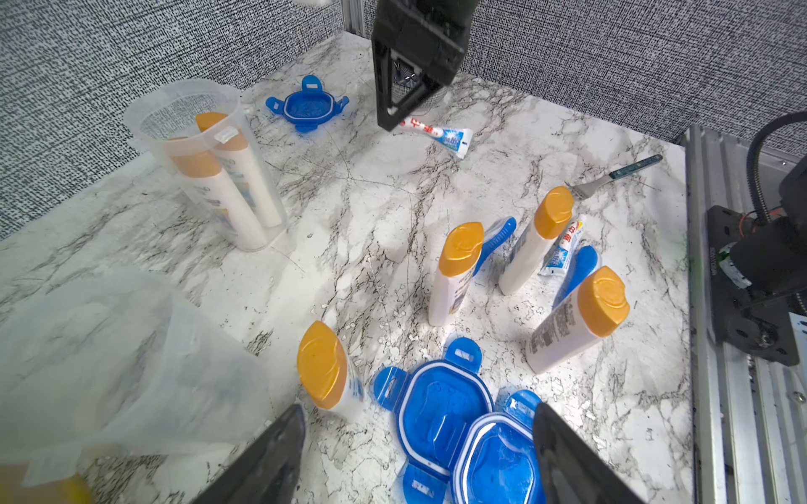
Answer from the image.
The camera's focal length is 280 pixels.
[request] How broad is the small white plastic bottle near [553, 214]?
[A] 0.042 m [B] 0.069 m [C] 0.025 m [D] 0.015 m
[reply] [C]
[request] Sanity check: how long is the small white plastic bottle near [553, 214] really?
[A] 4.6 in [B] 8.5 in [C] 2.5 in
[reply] [A]
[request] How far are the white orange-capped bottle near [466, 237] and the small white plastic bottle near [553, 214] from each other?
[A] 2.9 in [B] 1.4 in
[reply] [A]
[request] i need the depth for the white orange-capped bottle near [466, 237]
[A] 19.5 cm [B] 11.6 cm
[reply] [A]
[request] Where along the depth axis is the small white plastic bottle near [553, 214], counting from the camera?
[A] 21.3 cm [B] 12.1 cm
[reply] [A]
